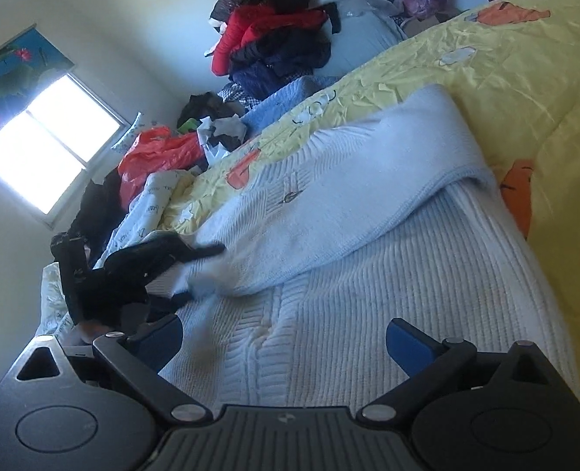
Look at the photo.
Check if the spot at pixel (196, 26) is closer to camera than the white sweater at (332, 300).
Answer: Nope.
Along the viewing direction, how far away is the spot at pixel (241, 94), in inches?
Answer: 61.4
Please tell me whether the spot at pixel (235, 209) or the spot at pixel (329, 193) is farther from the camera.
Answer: spot at pixel (235, 209)
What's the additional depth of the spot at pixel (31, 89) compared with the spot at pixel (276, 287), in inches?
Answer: 54.3
